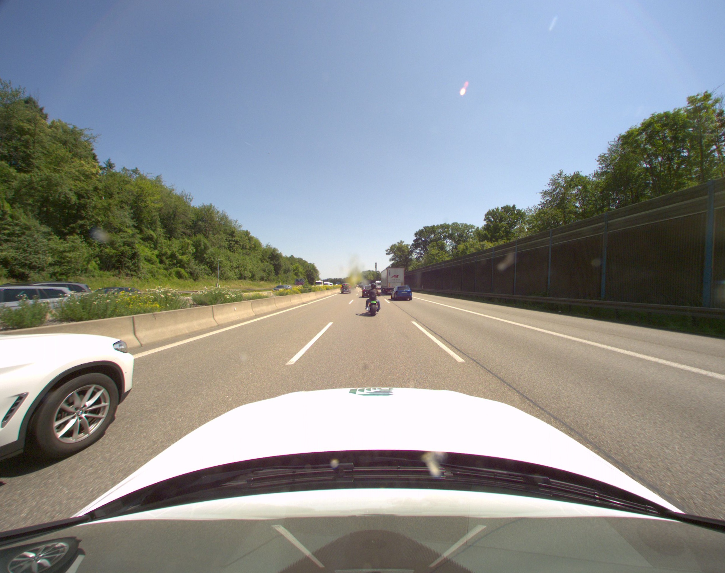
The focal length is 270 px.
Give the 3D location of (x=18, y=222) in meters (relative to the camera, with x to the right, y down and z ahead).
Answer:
(-34.75, -6.17, 26.99)

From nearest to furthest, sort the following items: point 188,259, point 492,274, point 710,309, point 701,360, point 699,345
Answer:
point 701,360 < point 699,345 < point 710,309 < point 492,274 < point 188,259

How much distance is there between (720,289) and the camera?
897cm

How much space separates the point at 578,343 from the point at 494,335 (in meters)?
1.92

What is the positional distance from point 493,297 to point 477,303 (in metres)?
4.35

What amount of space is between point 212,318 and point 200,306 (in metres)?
1.84

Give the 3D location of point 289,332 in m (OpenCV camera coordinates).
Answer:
(-2.58, 1.54, 8.99)

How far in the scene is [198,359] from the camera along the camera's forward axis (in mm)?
5732

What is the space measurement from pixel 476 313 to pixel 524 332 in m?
5.64

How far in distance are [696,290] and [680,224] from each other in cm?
245

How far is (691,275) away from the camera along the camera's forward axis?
978 cm

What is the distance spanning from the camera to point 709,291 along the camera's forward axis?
9.29 meters

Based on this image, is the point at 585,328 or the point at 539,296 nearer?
the point at 585,328

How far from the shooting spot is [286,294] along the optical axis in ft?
75.7

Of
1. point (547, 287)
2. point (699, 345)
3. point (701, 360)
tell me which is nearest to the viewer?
point (701, 360)

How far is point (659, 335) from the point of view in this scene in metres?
7.55

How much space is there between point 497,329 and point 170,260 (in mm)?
54694

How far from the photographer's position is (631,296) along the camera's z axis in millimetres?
11988

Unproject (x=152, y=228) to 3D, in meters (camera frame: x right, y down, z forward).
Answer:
(-40.77, -10.61, 51.49)

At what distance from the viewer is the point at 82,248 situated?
101ft

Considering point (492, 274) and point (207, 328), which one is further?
point (492, 274)

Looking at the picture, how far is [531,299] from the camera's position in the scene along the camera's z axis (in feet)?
56.2

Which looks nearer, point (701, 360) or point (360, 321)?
point (701, 360)
